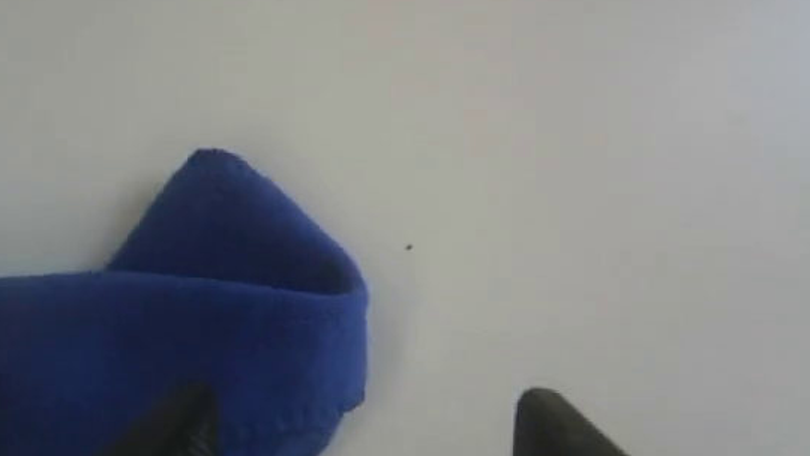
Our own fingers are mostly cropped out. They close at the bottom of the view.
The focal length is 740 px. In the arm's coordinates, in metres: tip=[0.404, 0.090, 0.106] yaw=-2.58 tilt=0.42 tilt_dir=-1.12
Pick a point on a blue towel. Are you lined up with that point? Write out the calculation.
Blue towel: at (18, 375)
Spot straight below the gripper: (340, 383)
Offset right in the image ≈ -0.076 m
Offset up in the image ≈ 0.004 m
Image right, in the arm's axes = (cos(yaw), sin(yaw)) = (cos(-2.58), sin(-2.58)) = (-0.846, -0.533)
Image up, in the arm's axes = (-sin(yaw), cos(yaw)) = (0.533, -0.846)
Move = offset right · image right + offset up · image up = -0.076 · (-0.846, -0.533) + 0.004 · (0.533, -0.846) = (0.066, 0.037) m
Goal = tip + move = (0.404, 0.090) + (0.066, 0.037) = (0.470, 0.127) m
Length of the move = √(0.066² + 0.037²) = 0.076 m
Lined up (within 0.02 m)? 0.076 ≥ 0.02, so no
